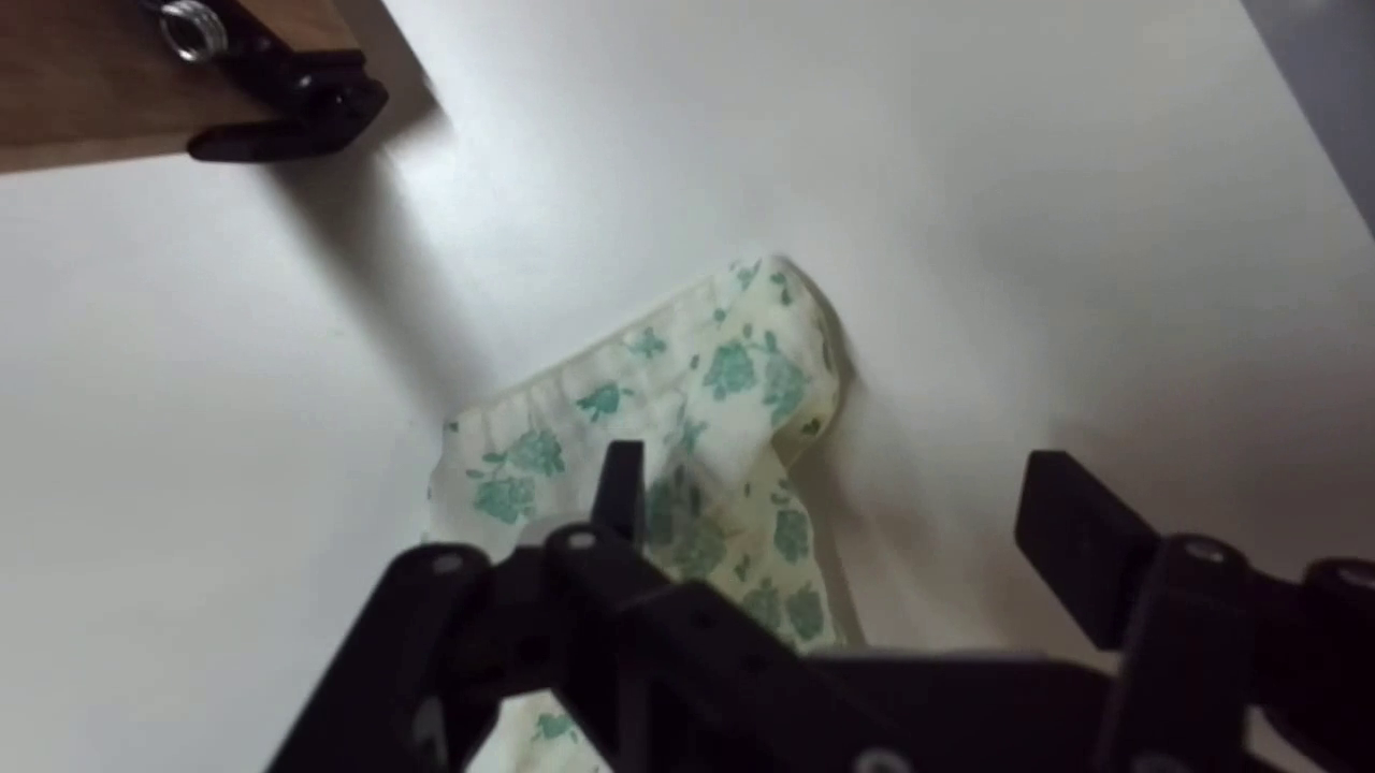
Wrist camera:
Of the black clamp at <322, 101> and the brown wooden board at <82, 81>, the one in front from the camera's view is the brown wooden board.
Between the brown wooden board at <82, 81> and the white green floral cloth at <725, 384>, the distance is 0.133 m.
